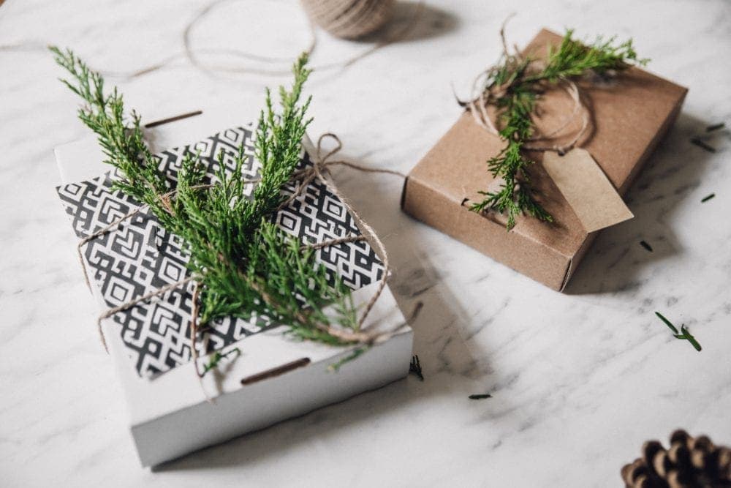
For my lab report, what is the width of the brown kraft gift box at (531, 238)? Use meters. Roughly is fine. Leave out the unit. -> 0.14
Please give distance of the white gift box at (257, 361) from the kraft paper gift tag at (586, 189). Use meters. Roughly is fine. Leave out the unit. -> 0.25
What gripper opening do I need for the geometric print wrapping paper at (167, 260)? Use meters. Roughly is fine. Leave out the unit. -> 0.12
